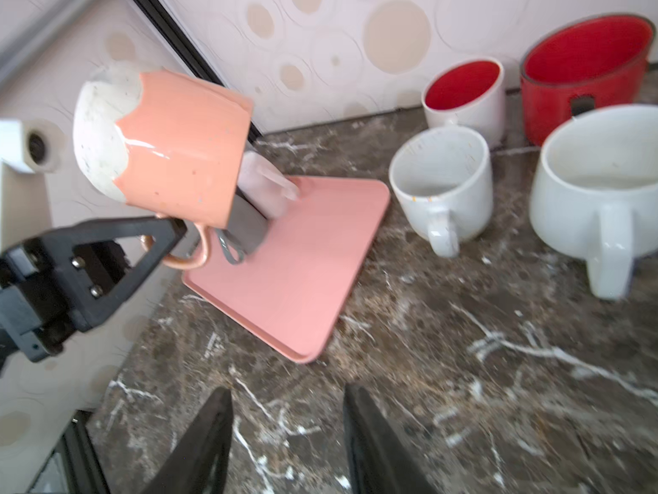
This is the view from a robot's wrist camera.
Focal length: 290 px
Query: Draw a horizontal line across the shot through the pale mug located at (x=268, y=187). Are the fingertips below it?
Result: yes
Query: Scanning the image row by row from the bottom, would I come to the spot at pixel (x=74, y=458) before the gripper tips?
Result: yes
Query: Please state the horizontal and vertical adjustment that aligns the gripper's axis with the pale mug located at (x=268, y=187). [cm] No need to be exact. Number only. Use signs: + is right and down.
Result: -3, 7
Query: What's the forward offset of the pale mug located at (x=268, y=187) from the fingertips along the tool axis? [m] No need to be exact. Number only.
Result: 0.42
